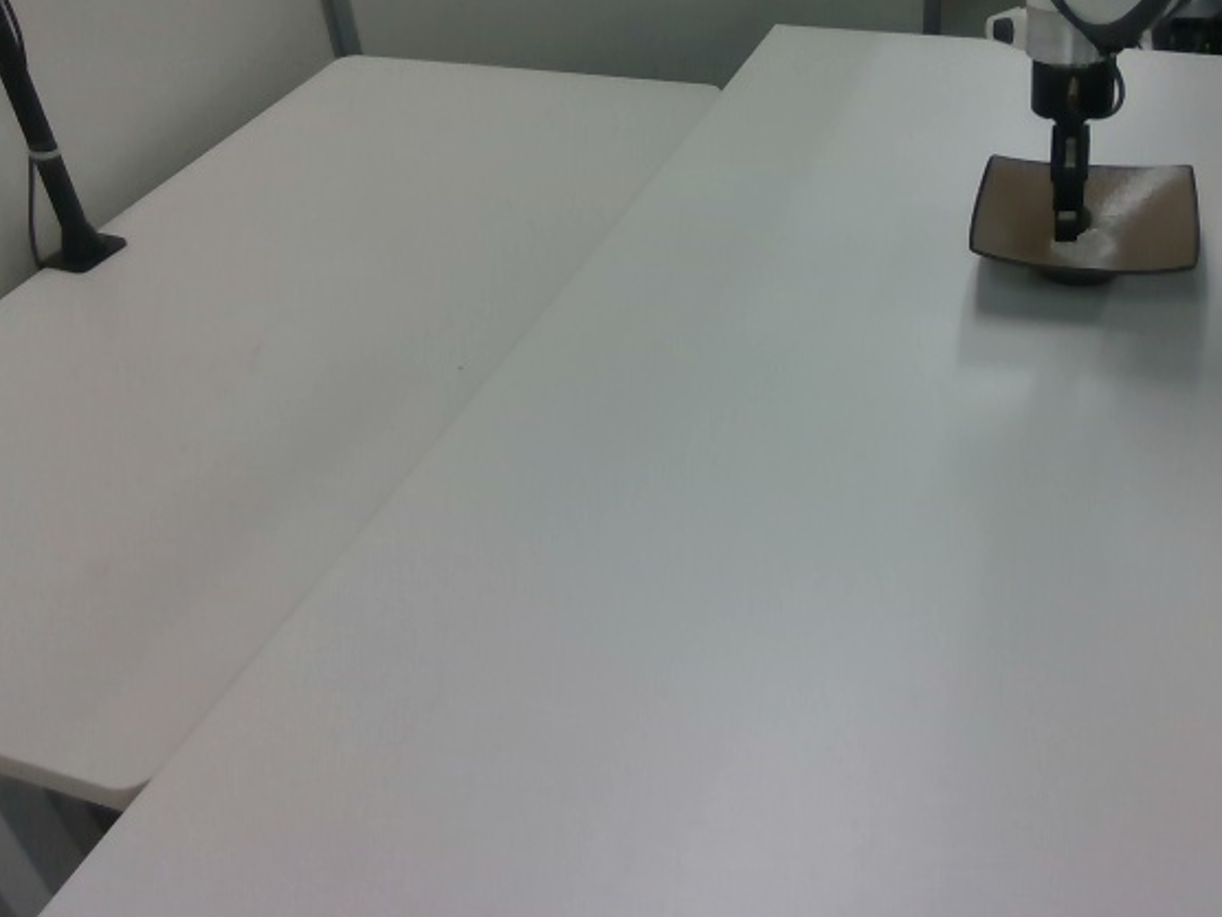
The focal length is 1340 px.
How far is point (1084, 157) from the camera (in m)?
1.265
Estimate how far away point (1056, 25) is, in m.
1.188
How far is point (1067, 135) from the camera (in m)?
1.241
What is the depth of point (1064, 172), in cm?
123.2
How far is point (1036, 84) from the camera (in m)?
1.244
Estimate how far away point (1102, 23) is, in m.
1.066
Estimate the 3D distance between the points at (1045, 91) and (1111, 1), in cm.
18.8
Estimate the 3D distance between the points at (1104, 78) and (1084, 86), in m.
0.021
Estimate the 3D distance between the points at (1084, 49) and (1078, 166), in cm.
10.4
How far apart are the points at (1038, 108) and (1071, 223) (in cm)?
11.9
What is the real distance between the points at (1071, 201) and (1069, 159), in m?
0.049
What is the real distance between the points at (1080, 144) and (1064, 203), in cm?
5.9
